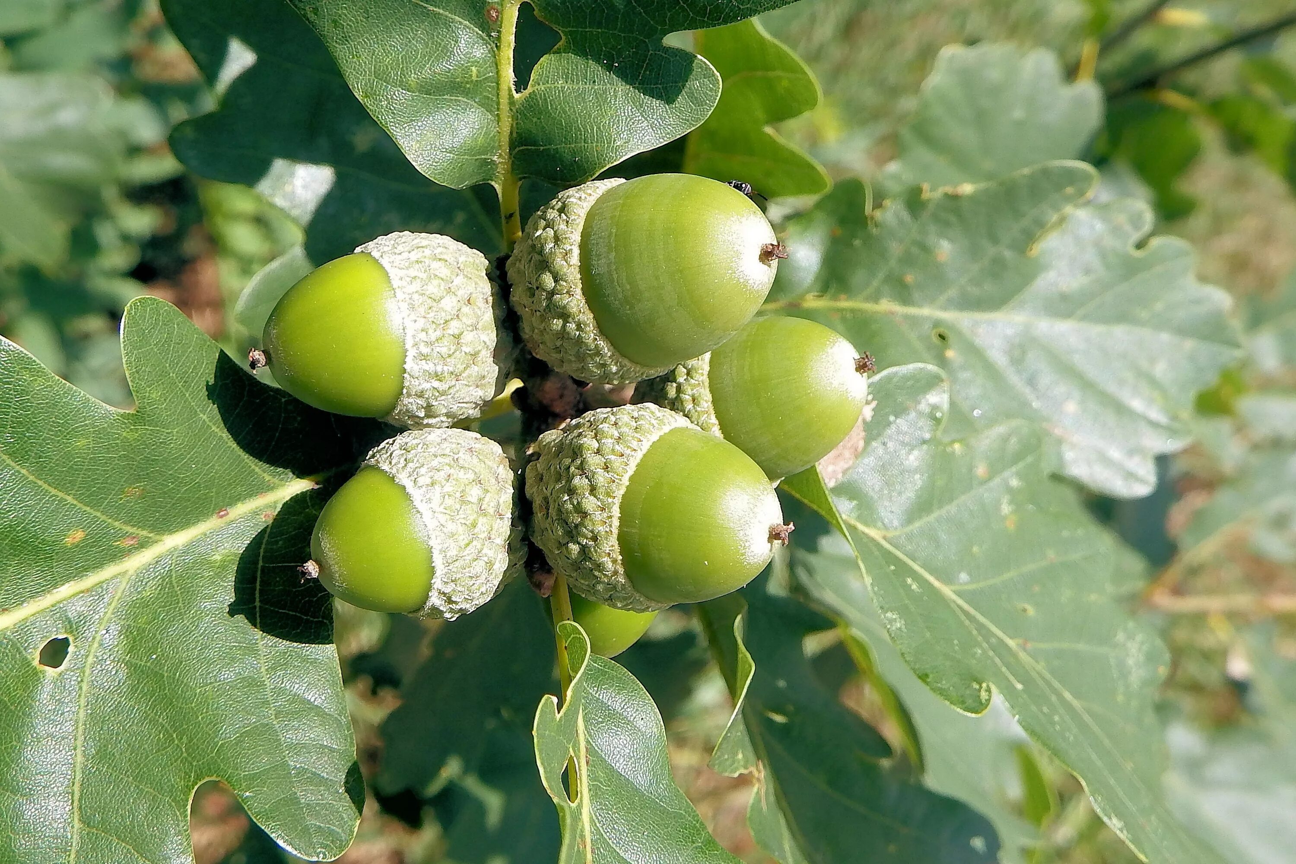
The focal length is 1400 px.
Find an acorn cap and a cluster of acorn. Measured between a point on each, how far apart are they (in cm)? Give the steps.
Acorn cap: at (565, 294), depth ~ 14.0 cm
Cluster of acorn: at (598, 464), depth ~ 13.9 cm
Offset in the image plane ~ 1.7 cm
Depth offset = 14.0 - 13.9 = 0.1 cm
Distance = sqrt(offset in the image plane**2 + depth offset**2) = sqrt(1.7**2 + 0.1**2) = 1.7 cm
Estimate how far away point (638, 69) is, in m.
0.144
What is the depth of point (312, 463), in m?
0.154
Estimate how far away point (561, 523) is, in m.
0.141
